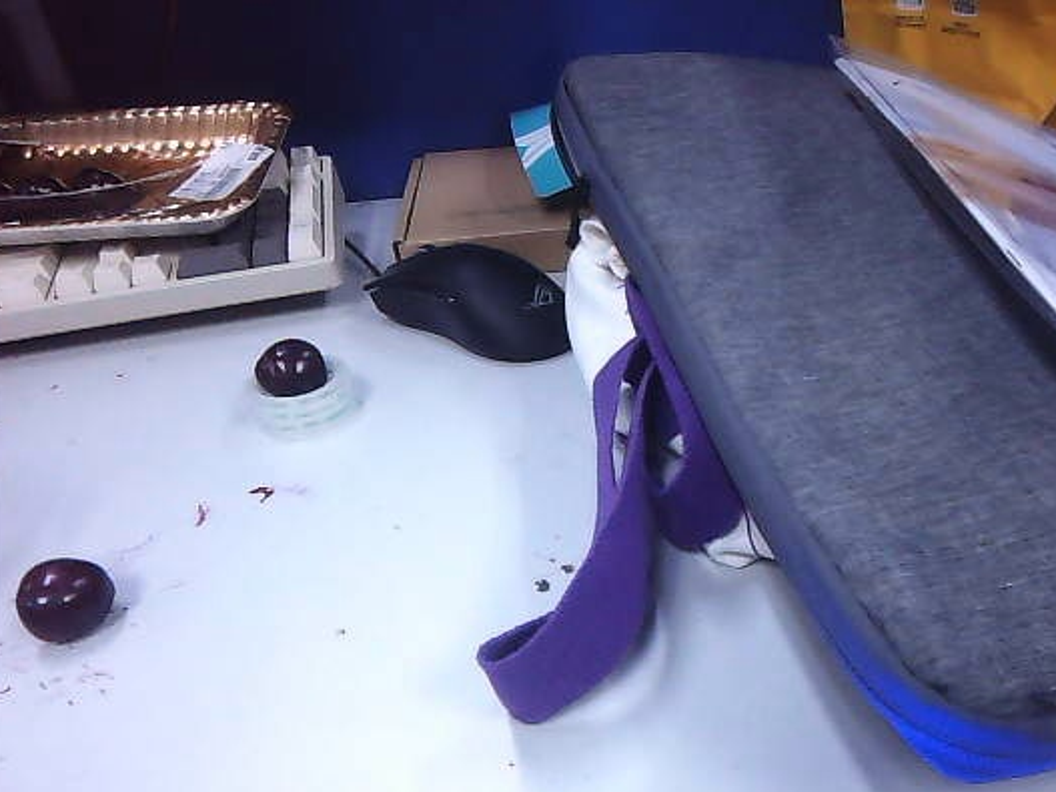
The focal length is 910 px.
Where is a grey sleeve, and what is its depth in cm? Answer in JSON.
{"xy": [888, 361], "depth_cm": 29.7}
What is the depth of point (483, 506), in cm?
36.6
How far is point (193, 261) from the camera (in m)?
0.498
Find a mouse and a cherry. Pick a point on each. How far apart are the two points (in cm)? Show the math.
Mouse: at (471, 301), depth ≈ 46.3 cm
Cherry: at (65, 598), depth ≈ 30.7 cm
Difference across the image ≈ 16.9 cm
Depth difference = 46.3 - 30.7 = 15.6 cm
Straight-line distance = sqrt(difference across the image^2 + depth difference^2) = sqrt(16.9^2 + 15.6^2) = 23.0 cm
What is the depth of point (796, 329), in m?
0.312
